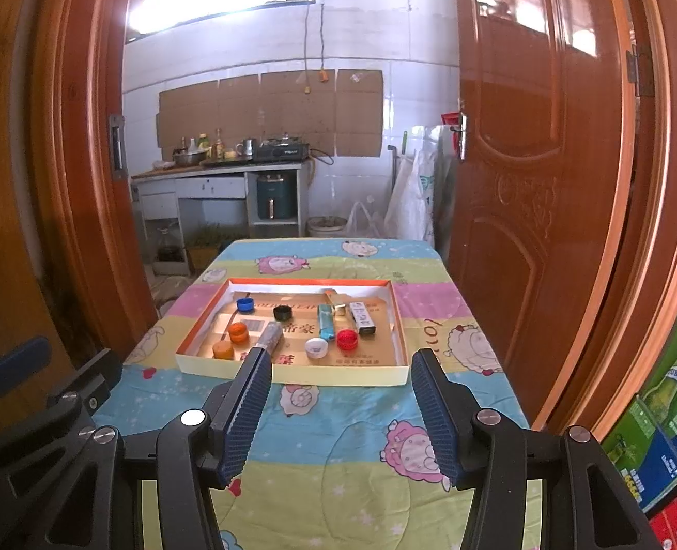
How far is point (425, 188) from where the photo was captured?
1635 millimetres

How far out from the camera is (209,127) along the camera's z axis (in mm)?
2139

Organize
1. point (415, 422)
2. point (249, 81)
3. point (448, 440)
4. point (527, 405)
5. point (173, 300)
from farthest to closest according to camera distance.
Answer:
point (249, 81), point (173, 300), point (527, 405), point (415, 422), point (448, 440)

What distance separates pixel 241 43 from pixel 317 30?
579 mm

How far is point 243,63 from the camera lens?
193.6 centimetres

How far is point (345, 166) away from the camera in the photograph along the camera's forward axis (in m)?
2.25

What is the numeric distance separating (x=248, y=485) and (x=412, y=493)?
0.15m

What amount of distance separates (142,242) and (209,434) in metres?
2.58

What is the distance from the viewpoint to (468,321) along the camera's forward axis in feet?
1.63

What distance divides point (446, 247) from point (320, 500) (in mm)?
1709

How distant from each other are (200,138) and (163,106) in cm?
50.1

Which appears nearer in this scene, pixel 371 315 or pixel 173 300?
pixel 371 315

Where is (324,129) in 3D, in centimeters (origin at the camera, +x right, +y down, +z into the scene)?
(-10.2, -105.4, 214.7)

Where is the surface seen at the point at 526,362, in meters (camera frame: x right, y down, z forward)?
(0.487, 0.228, 0.705)

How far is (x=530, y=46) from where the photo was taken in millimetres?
530

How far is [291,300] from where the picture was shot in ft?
1.82

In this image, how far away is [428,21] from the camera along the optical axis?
1.76m

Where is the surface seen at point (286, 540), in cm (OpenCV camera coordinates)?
(-4.5, 22.3, 19.6)

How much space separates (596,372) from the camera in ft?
1.52

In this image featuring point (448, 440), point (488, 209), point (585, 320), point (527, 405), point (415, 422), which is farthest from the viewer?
point (488, 209)

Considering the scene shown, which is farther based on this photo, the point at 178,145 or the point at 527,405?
the point at 178,145

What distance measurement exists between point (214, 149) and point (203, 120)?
274mm

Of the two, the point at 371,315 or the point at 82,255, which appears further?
the point at 371,315
